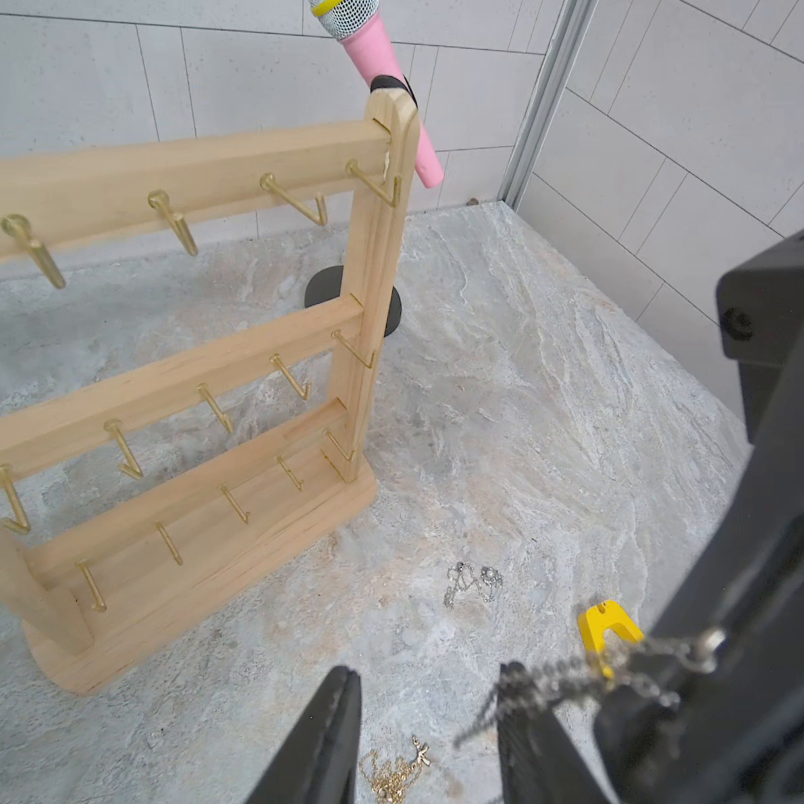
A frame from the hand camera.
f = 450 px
Please find the distance between the jewelry display stand seen at column 131, row 576 and the gripper's fingertips. (in cm)
=> 29.0
What advance is still needed to bring the fingertips level with the pink microphone seen at column 357, row 22 in cm?
=> 34.9
Gripper-to-gold hook seen at column 15, row 225 alignment offset, please. (in cm) Count right and up as positive.
=> [-11.6, 7.7]
Relative to my gripper, is the pink microphone seen at column 357, row 22 on the left or the right?
=> left
How much does the wrist need to advance for the fingertips to be even with the gold hook seen at column 15, row 225 in cm?
=> 7.4
